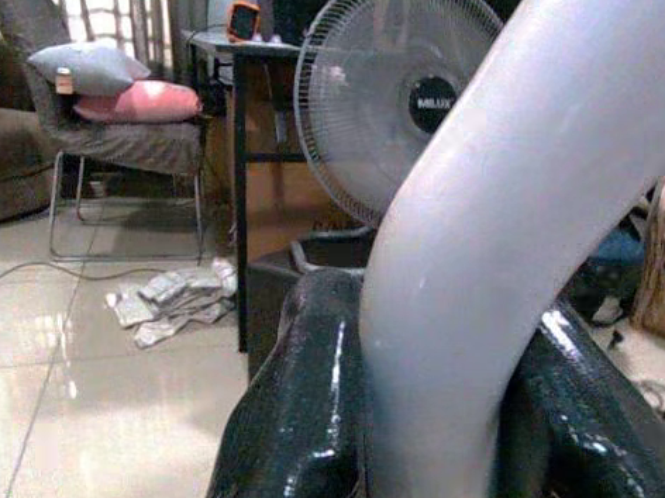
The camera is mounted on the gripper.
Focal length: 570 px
> Given the spot at [300, 238] and the spot at [491, 227], return the one farther from the camera.
The more distant is the spot at [300, 238].
> Am I right that the spot at [231, 272] is closer to the camera than the spot at [455, 114], or not? Answer yes or no.
No.
> 2.8 cm — is the spot at [585, 346] closer than that to the camera? Answer yes or no.
No.
> How far is the spot at [581, 332] from me, looking through this camera?
The camera is 7.0 cm from the spot at [581, 332].
> What distance is there between the spot at [581, 332] and the spot at [300, 238]?
Around 101.9 cm.
